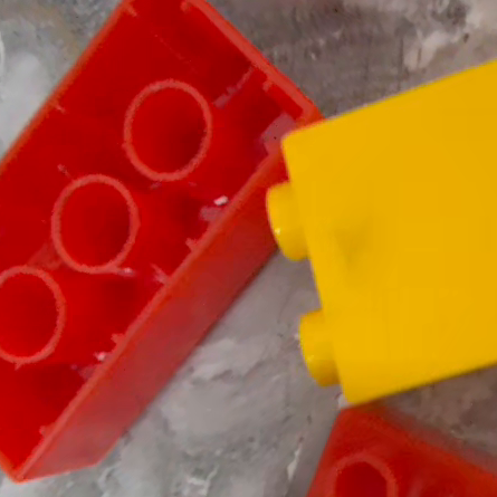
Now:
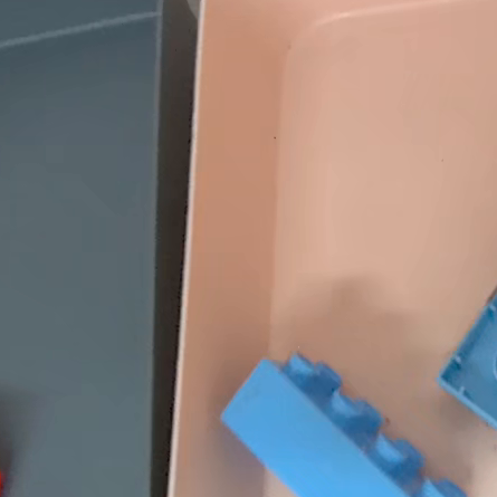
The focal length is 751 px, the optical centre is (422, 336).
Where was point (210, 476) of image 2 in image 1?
out of view
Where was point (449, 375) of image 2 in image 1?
out of view
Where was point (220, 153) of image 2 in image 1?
out of view
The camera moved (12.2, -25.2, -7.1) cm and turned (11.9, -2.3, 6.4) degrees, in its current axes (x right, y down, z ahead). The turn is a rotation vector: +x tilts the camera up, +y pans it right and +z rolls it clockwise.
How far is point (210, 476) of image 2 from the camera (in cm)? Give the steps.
Same point in image 1: out of view, so can't triangulate
Depth ≈ 19.6 cm
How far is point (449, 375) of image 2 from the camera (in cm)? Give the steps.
Same point in image 1: out of view, so can't triangulate
Depth ≈ 20.3 cm
